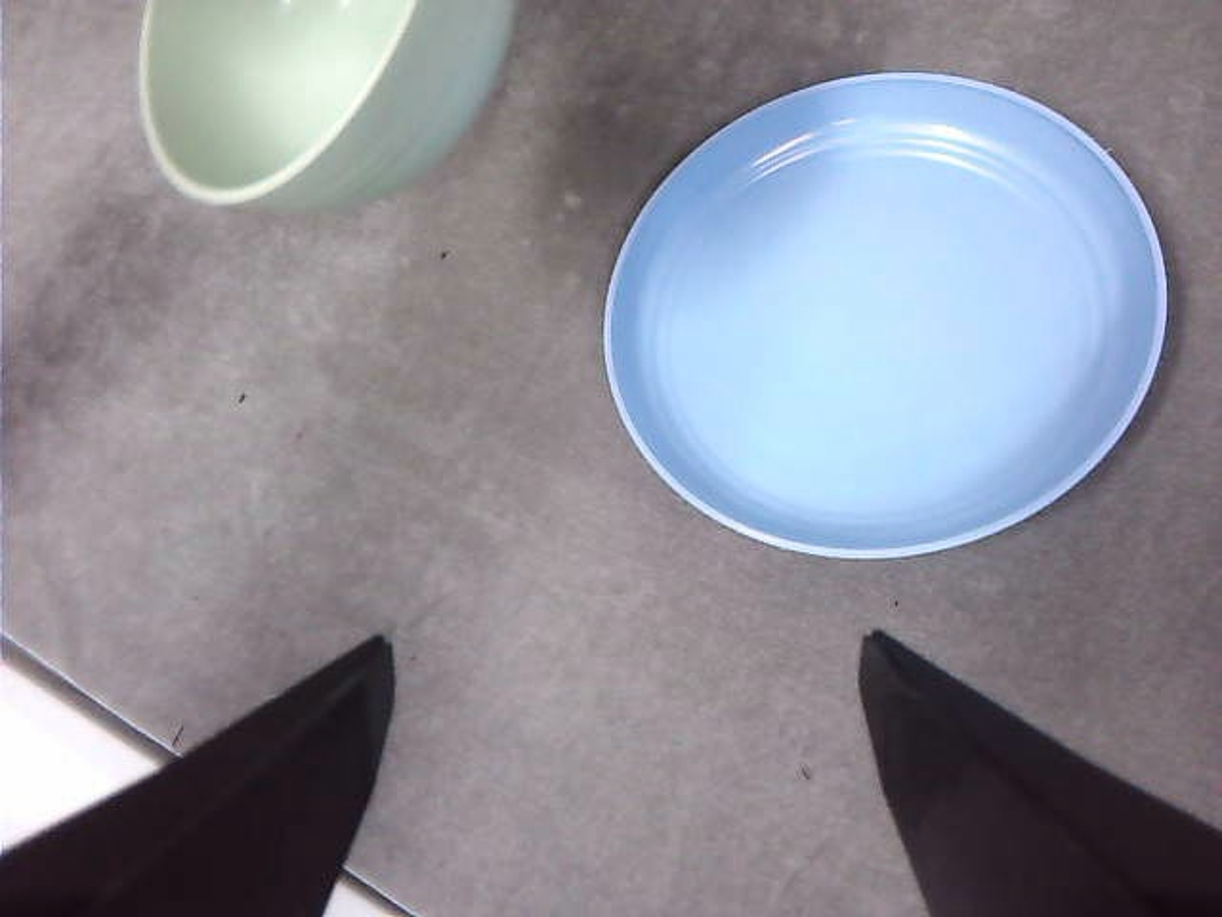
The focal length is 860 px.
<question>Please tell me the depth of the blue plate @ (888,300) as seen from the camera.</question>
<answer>0.341 meters.</answer>
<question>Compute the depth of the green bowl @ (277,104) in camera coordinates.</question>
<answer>0.310 meters.</answer>
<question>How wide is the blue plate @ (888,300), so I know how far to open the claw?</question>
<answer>0.199 meters.</answer>
